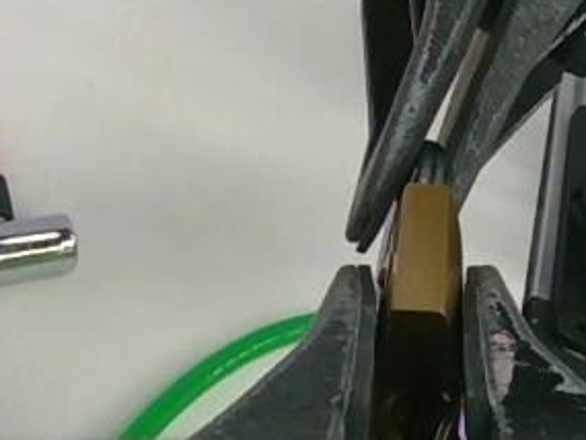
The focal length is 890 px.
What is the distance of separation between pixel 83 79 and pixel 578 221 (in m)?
0.28

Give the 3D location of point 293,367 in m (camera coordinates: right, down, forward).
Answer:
(0.000, 0.016, 0.101)

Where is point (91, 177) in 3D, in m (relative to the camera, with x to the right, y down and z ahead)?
(-0.092, -0.021, 0.439)

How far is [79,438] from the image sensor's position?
36.0 centimetres

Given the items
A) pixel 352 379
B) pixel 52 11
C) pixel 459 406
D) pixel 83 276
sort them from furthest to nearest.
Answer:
pixel 52 11
pixel 83 276
pixel 459 406
pixel 352 379

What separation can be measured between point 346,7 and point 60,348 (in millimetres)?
303

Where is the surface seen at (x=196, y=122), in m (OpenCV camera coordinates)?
(-0.049, -0.052, 0.479)

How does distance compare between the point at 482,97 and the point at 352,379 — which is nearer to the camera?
the point at 352,379

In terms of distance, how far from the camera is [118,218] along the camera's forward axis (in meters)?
0.43

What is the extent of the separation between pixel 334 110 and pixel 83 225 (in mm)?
164

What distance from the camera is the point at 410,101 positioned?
15.5cm

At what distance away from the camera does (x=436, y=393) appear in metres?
0.12

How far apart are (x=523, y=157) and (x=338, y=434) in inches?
19.07

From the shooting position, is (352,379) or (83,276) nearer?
(352,379)

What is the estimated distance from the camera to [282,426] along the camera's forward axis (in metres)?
0.08

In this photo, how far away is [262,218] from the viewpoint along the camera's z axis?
0.45m

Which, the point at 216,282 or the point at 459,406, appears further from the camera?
the point at 216,282

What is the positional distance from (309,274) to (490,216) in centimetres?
12.5

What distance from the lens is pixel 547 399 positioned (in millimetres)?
87

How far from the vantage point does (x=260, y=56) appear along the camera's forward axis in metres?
0.53

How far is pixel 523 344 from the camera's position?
0.10 m

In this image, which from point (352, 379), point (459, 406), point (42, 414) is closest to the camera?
point (352, 379)

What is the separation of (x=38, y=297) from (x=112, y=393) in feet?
0.17
